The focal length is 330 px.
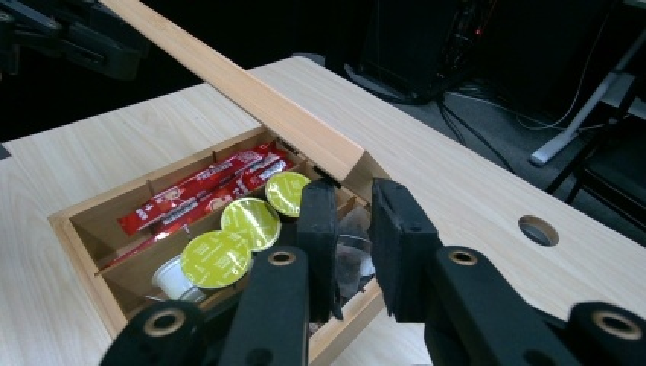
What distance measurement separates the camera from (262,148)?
0.363 meters

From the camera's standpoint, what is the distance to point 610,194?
0.886m

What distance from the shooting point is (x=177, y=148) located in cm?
45.8

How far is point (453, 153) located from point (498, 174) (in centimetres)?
7.3

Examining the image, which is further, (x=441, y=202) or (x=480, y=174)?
(x=480, y=174)

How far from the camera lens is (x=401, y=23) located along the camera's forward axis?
1662 millimetres

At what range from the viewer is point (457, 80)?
1.957 metres

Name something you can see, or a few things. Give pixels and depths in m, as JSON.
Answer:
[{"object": "white cup", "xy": [174, 279], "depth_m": 0.266}]

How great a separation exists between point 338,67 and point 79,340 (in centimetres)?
174.2

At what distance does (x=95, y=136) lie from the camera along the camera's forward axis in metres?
0.456

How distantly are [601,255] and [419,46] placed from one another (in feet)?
4.909

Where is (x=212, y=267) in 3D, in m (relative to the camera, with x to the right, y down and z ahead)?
(-0.081, 0.063, 0.246)

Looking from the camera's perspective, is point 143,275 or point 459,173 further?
point 459,173

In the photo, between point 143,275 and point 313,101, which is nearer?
point 143,275

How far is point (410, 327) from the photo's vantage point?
315 mm

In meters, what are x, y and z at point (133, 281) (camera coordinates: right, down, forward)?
(-0.153, 0.079, 0.267)

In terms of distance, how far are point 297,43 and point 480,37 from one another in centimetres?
113.4

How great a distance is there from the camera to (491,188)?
1.554 feet
